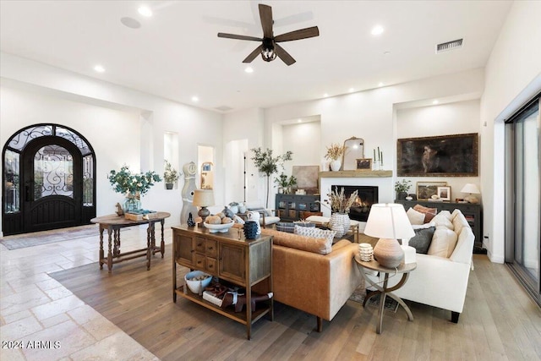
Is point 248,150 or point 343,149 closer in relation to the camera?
point 343,149

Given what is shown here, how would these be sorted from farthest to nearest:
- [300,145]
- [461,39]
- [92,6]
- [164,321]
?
[300,145]
[461,39]
[92,6]
[164,321]

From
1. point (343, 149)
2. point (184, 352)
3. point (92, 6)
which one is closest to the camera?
point (184, 352)

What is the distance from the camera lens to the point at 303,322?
2449 mm

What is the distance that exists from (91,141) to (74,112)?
32.4 inches

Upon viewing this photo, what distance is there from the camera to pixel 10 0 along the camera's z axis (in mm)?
3072

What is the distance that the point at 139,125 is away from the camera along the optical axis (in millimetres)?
8109

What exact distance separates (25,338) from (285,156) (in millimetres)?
6686

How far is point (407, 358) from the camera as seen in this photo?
6.38ft

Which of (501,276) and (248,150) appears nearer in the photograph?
(501,276)

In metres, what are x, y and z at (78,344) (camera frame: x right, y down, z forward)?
(-1.61, 1.37, 2.11)

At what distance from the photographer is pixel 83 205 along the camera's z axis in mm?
7008

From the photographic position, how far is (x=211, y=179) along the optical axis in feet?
30.2

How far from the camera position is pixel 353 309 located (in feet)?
8.81

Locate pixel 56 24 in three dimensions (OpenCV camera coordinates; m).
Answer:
(-3.02, -2.20, 3.55)

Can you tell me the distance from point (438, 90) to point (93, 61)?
689 centimetres

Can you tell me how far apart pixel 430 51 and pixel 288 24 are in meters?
2.55

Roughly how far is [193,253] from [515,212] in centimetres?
470

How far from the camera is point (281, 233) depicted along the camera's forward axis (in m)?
2.67

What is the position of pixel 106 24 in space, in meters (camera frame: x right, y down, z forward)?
(-2.32, -2.20, 3.55)

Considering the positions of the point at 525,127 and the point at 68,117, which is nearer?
the point at 525,127

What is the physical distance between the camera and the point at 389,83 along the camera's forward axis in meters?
5.75

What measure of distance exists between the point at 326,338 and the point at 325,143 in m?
5.34
